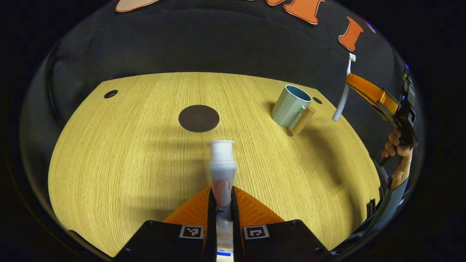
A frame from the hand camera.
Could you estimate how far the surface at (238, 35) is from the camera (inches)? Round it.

approx. 15 inches

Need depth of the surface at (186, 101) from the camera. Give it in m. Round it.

approx. 0.35 metres

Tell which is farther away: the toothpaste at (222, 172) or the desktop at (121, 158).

the desktop

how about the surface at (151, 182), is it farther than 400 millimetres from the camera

nope

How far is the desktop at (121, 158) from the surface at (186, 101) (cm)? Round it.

approx. 24 centimetres

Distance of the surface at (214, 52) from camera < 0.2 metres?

nope

